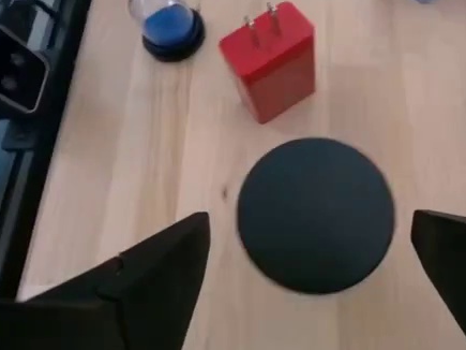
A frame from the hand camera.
Along the camera's viewing axis, the red plug block located at (268,49) is 0.175 m out.
The red plug block located at (268,49) measures 0.044 m across.
The range from the camera to the small hourglass located at (170,20) is 0.228 m.
